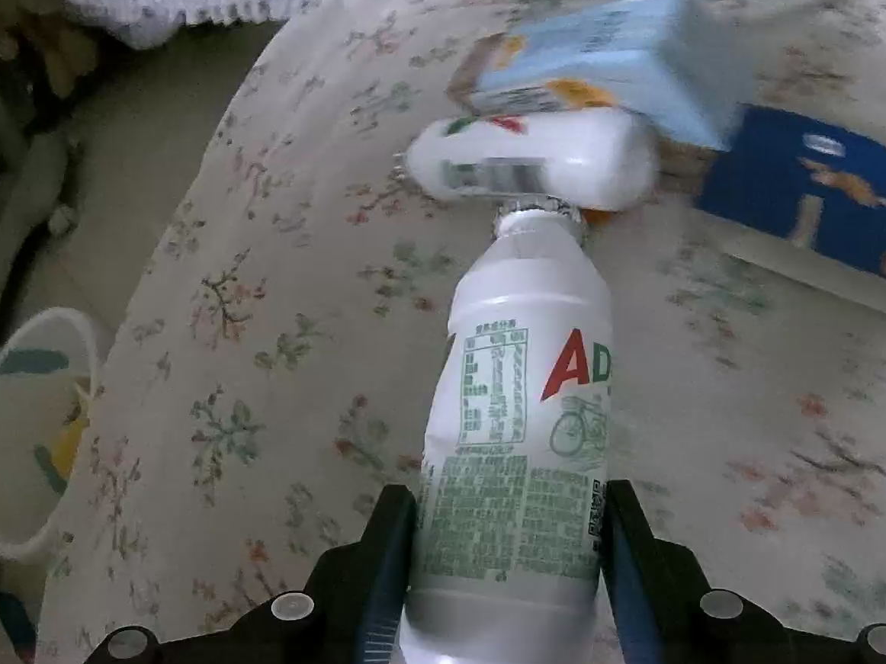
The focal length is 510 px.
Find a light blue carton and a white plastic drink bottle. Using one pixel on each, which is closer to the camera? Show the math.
Light blue carton: at (654, 54), depth ≈ 12.1 cm
White plastic drink bottle: at (498, 614), depth ≈ 8.7 cm
Depths: 8.7 < 12.1
Closer to the camera: white plastic drink bottle
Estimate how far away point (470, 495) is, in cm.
10.0
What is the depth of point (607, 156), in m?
0.147
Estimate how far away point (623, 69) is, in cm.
12.9
